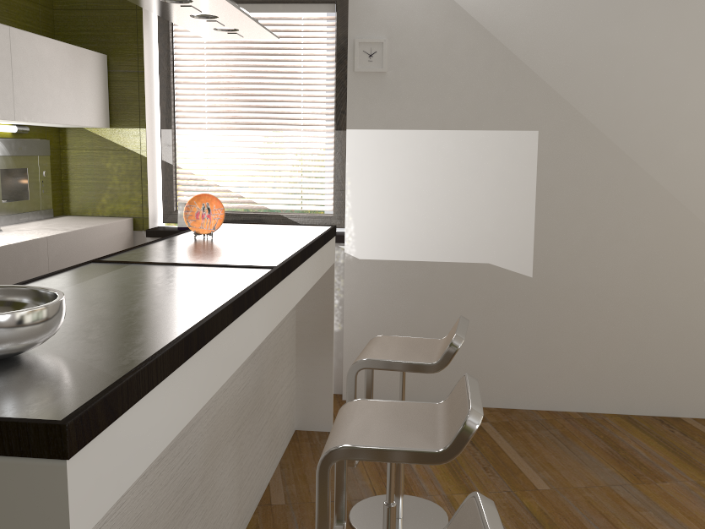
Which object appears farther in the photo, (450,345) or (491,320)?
(491,320)

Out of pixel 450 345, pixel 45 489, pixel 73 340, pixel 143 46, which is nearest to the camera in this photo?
pixel 45 489

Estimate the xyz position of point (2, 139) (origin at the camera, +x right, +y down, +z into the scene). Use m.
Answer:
(-1.87, -0.67, 4.03)

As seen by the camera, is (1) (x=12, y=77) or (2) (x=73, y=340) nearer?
(2) (x=73, y=340)

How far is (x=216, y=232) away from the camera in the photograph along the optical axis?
3.52m

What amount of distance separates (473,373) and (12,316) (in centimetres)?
352

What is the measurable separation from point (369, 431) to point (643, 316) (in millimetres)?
2791

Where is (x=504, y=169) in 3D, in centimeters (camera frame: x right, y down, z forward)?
(87, -54, 431)

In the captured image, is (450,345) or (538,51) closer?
(450,345)

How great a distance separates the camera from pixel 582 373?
4433 millimetres

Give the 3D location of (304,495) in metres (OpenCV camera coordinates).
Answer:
(-0.21, 1.03, 3.32)

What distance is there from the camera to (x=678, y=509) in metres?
3.25

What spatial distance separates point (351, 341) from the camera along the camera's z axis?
4558mm

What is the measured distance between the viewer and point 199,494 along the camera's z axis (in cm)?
238

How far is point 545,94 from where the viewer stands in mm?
4226

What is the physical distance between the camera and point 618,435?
410 centimetres

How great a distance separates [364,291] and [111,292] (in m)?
2.58

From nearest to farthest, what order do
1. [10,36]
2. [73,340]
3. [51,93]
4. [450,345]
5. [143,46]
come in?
[73,340] < [450,345] < [10,36] < [51,93] < [143,46]

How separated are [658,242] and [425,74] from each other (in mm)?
1641

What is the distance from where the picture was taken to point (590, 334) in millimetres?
4393

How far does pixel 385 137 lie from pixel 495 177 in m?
0.68

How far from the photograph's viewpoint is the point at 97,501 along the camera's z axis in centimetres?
116

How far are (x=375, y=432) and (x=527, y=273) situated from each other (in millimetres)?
2515
